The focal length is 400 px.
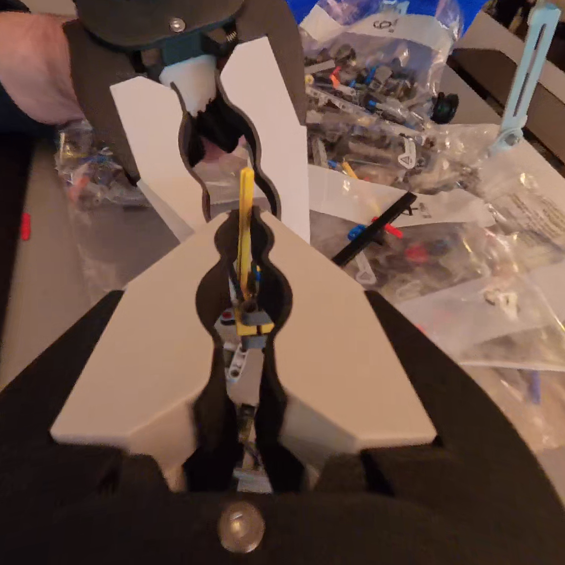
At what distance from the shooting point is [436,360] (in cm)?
8.2

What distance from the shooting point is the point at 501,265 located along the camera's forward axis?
30.7 centimetres

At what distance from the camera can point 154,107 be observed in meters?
0.150

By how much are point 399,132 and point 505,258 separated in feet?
0.474

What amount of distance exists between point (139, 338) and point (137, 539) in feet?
0.127

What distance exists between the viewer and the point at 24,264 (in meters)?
0.252

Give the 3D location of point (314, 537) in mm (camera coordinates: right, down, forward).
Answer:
(3, 31, 52)

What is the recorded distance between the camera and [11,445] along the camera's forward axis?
0.060 metres

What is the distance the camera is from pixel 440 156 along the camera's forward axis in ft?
1.085

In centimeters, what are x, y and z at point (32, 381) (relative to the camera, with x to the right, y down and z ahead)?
(-4.6, 1.8, 7.0)

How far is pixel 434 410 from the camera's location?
0.239 ft

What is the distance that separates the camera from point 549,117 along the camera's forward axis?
0.497 meters

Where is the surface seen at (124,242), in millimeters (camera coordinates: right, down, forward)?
(-116, -31, 276)

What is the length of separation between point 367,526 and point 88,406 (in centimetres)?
4.7

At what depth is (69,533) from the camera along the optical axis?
0.160 ft
